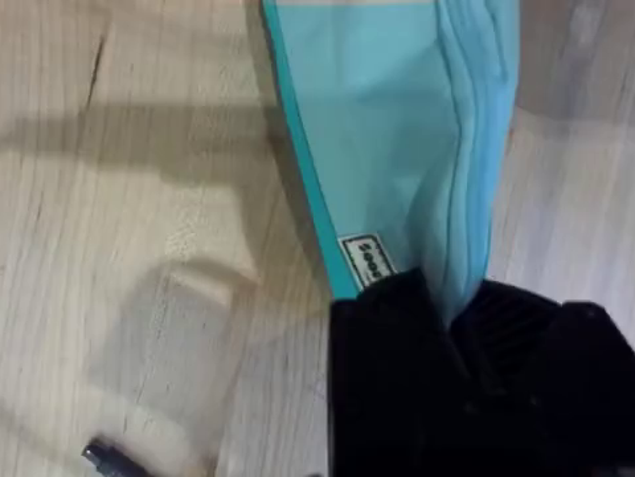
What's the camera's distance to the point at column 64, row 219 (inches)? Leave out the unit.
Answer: 8.8
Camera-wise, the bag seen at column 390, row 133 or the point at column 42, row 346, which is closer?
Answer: bag seen at column 390, row 133
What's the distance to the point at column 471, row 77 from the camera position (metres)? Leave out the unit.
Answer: 0.175
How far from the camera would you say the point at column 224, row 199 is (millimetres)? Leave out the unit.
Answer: 236
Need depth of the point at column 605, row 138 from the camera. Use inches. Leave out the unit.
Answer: 10.9
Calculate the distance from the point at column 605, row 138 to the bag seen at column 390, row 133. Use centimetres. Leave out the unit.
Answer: 16.4
